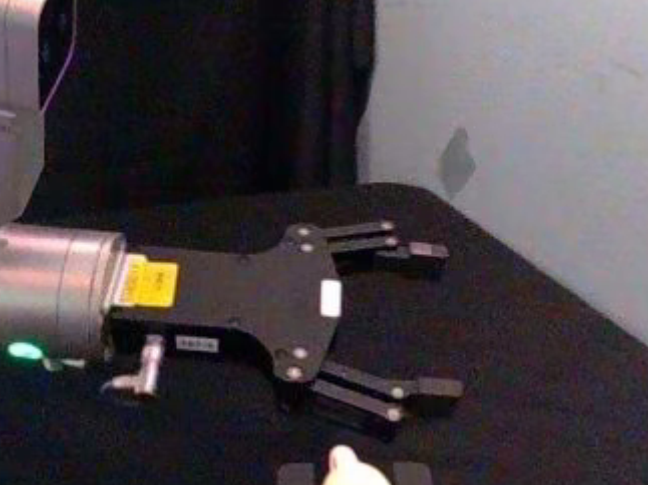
**Question:** How far would I have to move to get from point x=217, y=439 to point x=518, y=255 in a straight line?
Options: 8.0 in | 13.5 in
**Answer:** 13.5 in

**Question:** Estimate the camera's range to point x=137, y=105.
Options: 114.8 in | 63.4 in | 35.0 in | 19.3 in
**Answer:** 35.0 in

**Question:** Is point x=632, y=55 farther from the camera than point x=203, y=471, or is it the other way around?
Options: point x=203, y=471 | point x=632, y=55
**Answer:** point x=632, y=55

**Question:** Camera-to-point x=564, y=85 range?
Options: 102.5 in | 24.2 in | 49.8 in
**Answer:** 24.2 in

**Question:** Tell me the distance from the viewpoint to point x=518, y=255.
Options: 86.8 in | 155.3 in | 27.1 in | 48.5 in
**Answer:** 27.1 in

